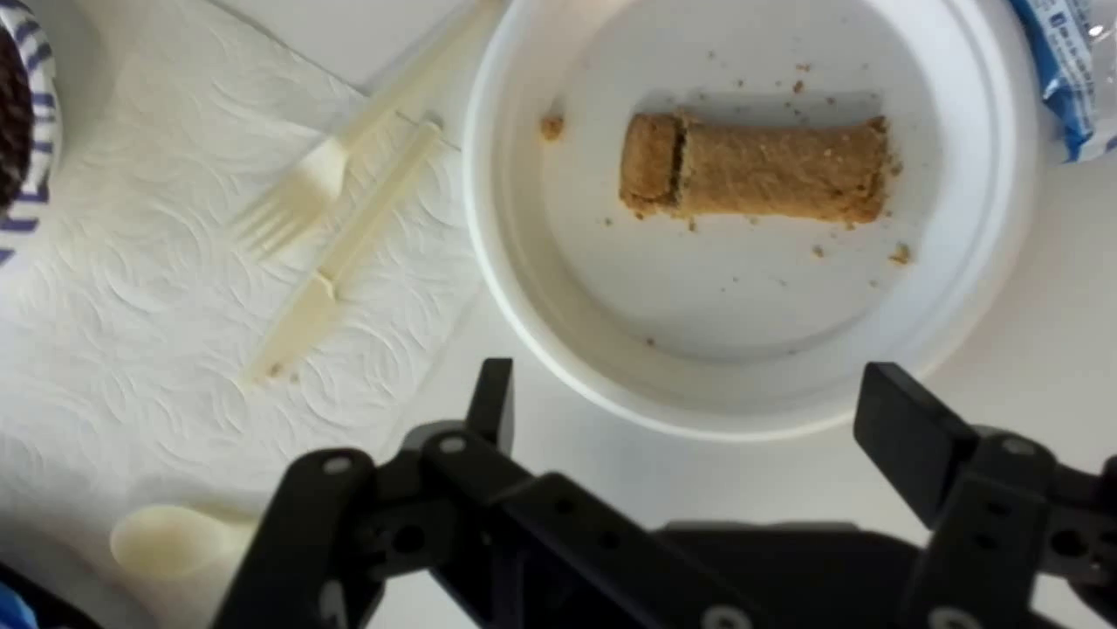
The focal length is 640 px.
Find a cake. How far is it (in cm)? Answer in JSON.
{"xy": [768, 171], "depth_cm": 25.0}
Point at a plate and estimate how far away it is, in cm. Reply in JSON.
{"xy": [742, 297], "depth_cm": 27.2}
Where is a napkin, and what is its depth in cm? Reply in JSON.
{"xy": [166, 324], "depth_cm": 29.1}
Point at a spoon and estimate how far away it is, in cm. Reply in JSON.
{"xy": [171, 542], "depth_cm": 30.4}
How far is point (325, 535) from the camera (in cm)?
9.1
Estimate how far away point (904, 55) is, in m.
0.25
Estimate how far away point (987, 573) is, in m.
0.08
